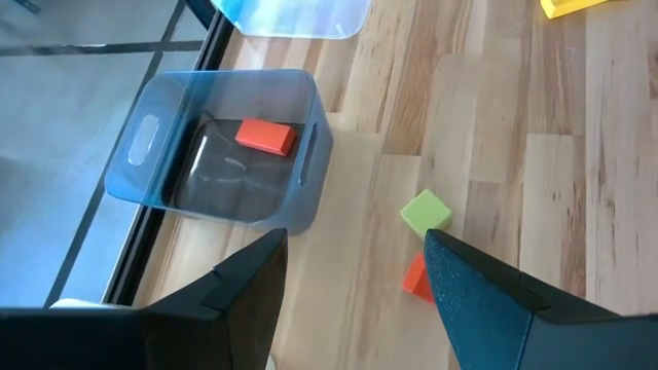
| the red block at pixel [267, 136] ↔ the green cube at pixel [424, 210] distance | 18.5 centimetres. |
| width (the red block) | 3.3 centimetres. |
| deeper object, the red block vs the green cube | The red block. |
